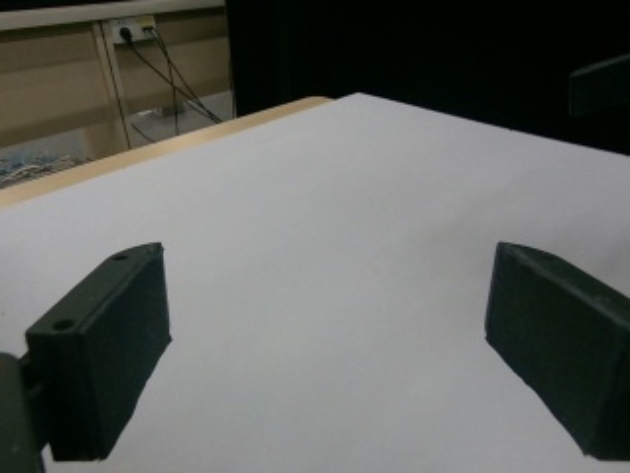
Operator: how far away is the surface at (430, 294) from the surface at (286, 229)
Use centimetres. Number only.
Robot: 13.4
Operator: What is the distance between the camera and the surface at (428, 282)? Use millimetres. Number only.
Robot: 319
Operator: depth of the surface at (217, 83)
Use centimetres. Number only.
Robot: 188.0
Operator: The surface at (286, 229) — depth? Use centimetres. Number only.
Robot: 37.4
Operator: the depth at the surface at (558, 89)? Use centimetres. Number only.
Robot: 96.2
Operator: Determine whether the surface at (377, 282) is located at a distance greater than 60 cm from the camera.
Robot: No
